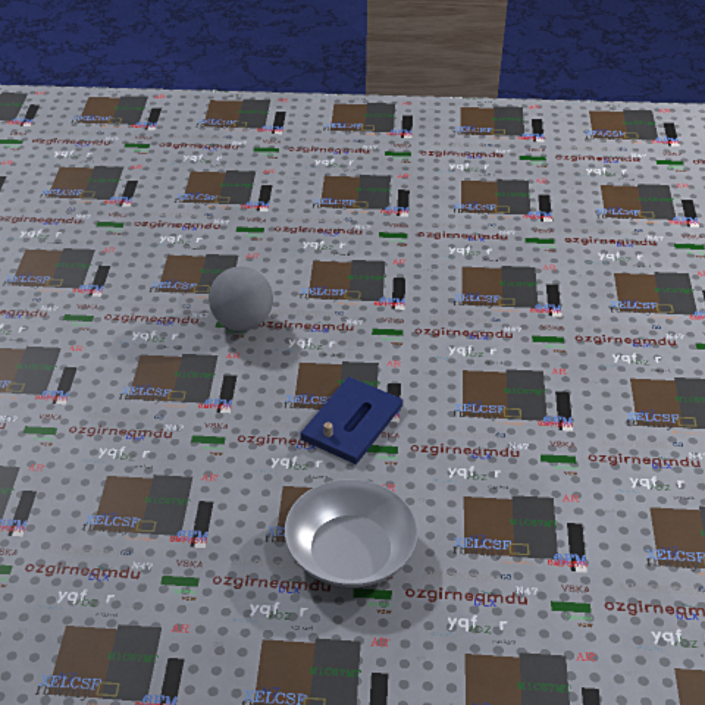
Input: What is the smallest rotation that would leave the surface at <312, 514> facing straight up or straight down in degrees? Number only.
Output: 41
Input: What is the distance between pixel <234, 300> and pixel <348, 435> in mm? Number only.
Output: 190
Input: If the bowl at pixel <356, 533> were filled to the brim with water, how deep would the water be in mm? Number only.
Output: 24
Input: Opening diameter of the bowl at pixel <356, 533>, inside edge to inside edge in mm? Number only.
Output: 111
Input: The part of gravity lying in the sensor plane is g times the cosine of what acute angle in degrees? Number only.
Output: 43
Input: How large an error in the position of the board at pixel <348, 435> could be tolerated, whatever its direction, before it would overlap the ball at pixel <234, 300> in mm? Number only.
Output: 112
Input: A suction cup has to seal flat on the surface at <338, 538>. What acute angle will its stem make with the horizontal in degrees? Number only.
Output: 90
